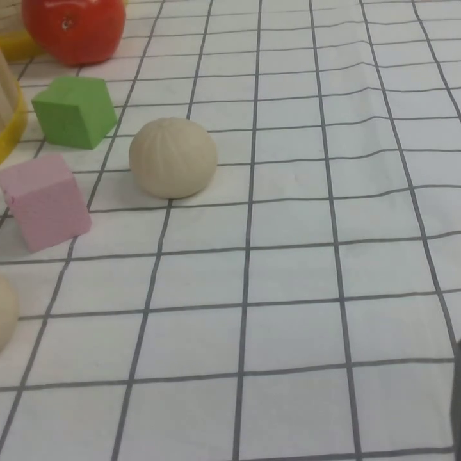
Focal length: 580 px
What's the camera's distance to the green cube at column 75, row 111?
37.2cm

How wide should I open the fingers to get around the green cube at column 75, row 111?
4.8cm

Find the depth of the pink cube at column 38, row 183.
30.3cm

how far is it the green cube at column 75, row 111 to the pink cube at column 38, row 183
8.7cm

